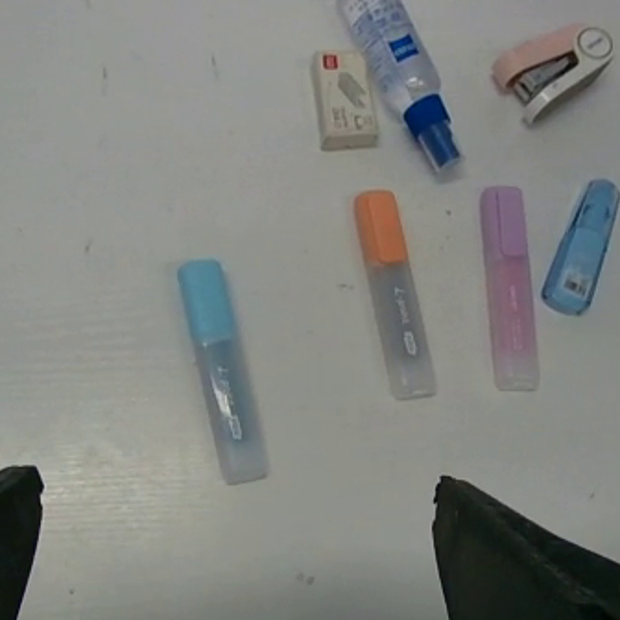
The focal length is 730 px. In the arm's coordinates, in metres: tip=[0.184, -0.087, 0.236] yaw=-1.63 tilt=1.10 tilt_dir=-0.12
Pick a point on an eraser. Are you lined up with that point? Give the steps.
Eraser: at (345, 111)
Where the gripper would land, going straight down: (199, 535)
Offset right in the picture ≈ 0.075 m
Offset up in the picture ≈ 0.235 m
Picture right, in the arm's axes = (cos(yaw), sin(yaw)) = (cos(-1.63), sin(-1.63)) = (-0.059, -0.998)
Picture up, in the arm's axes = (-sin(yaw), cos(yaw)) = (0.998, -0.059)
Move = offset right × picture right + offset up × picture up = 0.075 × (-0.059, -0.998) + 0.235 × (0.998, -0.059) = (0.230, -0.089) m
Target = tip + move = (0.184, -0.087) + (0.230, -0.089) = (0.414, -0.176) m
Length of the move = √(0.230² + (-0.089)²) = 0.247 m
Lined up (within 0.02 m)? 0.247 ≥ 0.02, so no
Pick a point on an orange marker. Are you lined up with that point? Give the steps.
Orange marker: at (379, 222)
Where the gripper would land, going straight down: (199, 535)
Offset right in the picture ≈ 0.092 m
Offset up in the picture ≈ 0.168 m
Picture right, in the arm's axes = (cos(yaw), sin(yaw)) = (cos(-1.63), sin(-1.63)) = (-0.059, -0.998)
Picture up, in the arm's axes = (-sin(yaw), cos(yaw)) = (0.998, -0.059)
Move = offset right × picture right + offset up × picture up = 0.092 × (-0.059, -0.998) + 0.168 × (0.998, -0.059) = (0.162, -0.102) m
Target = tip + move = (0.184, -0.087) + (0.162, -0.102) = (0.346, -0.189) m
Length of the move = √(0.162² + (-0.102)²) = 0.191 m
Lined up (within 0.02 m)? 0.191 ≥ 0.02, so no
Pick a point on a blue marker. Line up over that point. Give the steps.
Blue marker: at (202, 277)
Where the gripper would land, going straight down: (199, 535)
Offset right in the picture ≈ -0.003 m
Offset up in the picture ≈ 0.132 m
Picture right, in the arm's axes = (cos(yaw), sin(yaw)) = (cos(-1.63), sin(-1.63)) = (-0.059, -0.998)
Picture up, in the arm's axes = (-sin(yaw), cos(yaw)) = (0.998, -0.059)
Move = offset right × picture right + offset up × picture up = -0.003 × (-0.059, -0.998) + 0.132 × (0.998, -0.059) = (0.132, -0.005) m
Target = tip + move = (0.184, -0.087) + (0.132, -0.005) = (0.316, -0.092) m
Length of the move = √(0.132² + (-0.005)²) = 0.132 m
Lined up already (within 0.02 m)? 0.132 ≥ 0.02, so no
